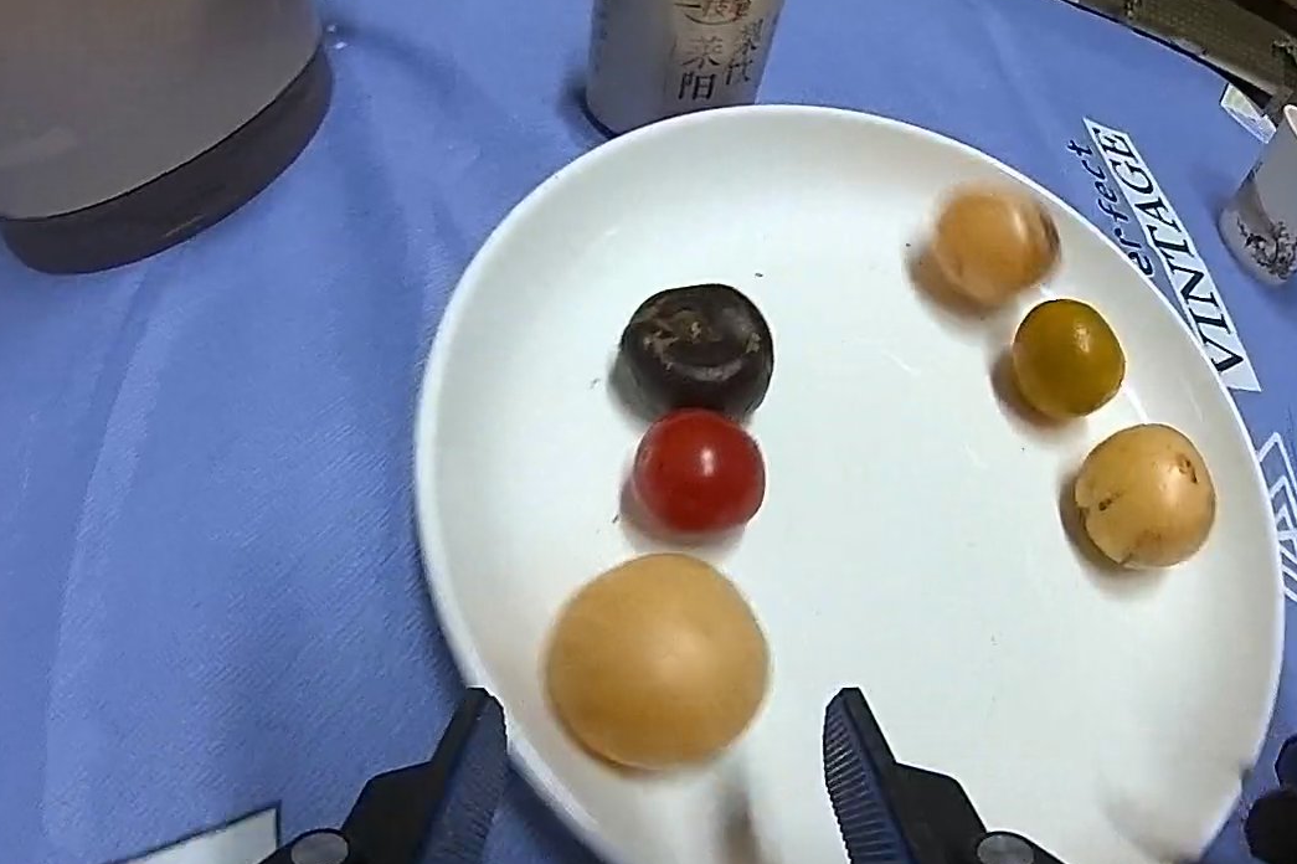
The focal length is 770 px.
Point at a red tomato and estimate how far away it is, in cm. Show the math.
Location: (698, 472)
Opposite edges: (629, 476), (765, 476)
Span in pixels = 765 - 629 = 136 px
Actual span ≈ 3.1 cm
Depth = focal length · actual span / span in pixels = 770 · 3.1 / 136 = 17.6 cm
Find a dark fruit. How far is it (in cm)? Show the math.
Location: (698, 351)
Opposite edges: (620, 342), (773, 357)
Span in pixels = √((773 - 620)² + (357 - 342)²) = 154 px
Actual span ≈ 3.9 cm
Depth = focal length · actual span / span in pixels = 770 · 3.9 / 154 = 19.5 cm
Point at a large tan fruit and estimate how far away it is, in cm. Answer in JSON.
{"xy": [658, 662], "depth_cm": 14.3}
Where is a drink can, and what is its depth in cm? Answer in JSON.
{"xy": [691, 10], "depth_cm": 20.0}
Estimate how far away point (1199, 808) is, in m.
0.154
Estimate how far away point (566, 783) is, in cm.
13.6
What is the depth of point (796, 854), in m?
0.158
